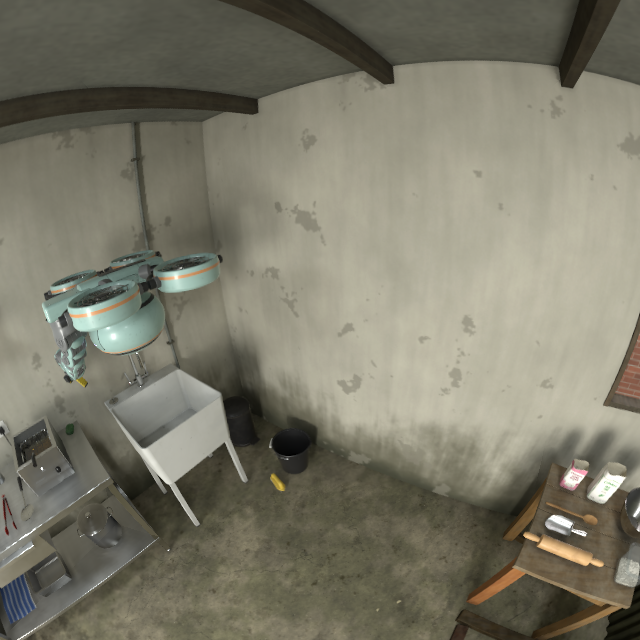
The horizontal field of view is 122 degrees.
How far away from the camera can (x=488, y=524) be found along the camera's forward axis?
1.443 metres

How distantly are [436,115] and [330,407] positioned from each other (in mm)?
1808

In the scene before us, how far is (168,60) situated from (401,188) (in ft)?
3.532

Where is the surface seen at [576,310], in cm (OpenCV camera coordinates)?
(105.9, -3.9, 92.9)

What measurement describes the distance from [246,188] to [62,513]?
200.3 cm

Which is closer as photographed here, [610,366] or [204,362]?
[610,366]

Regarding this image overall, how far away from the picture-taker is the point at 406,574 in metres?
1.253

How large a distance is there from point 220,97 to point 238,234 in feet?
2.911

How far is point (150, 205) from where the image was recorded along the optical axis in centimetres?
154.4

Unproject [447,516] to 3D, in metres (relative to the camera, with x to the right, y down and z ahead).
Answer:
(0.841, 1.296, 1.573)

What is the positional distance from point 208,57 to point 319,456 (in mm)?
2502

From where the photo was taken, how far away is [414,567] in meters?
1.287

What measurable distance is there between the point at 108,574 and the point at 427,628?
1.801 m

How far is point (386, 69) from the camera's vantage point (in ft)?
2.959

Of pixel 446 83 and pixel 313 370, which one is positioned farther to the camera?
pixel 313 370

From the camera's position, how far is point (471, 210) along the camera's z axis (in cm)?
105.7

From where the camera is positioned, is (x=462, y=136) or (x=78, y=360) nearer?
(x=78, y=360)

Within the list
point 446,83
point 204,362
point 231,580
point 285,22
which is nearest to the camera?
point 285,22

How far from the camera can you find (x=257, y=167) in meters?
1.561

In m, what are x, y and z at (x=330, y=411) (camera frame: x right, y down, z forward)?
(0.073, 0.632, 2.019)

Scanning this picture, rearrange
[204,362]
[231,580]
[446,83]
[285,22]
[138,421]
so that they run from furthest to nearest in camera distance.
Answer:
[204,362] → [138,421] → [231,580] → [446,83] → [285,22]

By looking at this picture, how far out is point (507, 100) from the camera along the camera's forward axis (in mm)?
775

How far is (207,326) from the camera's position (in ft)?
7.008
